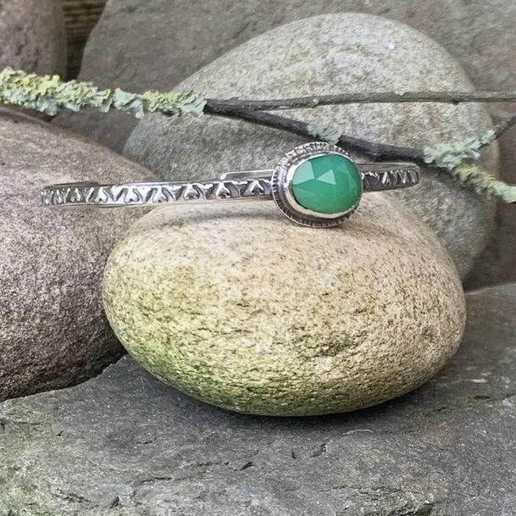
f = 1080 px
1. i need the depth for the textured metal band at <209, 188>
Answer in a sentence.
Looking through the camera, the textured metal band at <209, 188> is about 6.8 inches away.
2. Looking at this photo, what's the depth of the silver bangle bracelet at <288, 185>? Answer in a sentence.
Relative to the camera, the silver bangle bracelet at <288, 185> sits at a depth of 6.9 inches.
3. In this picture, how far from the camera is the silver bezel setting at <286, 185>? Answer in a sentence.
From the viewpoint of this photo, the silver bezel setting at <286, 185> is 6.9 inches away.
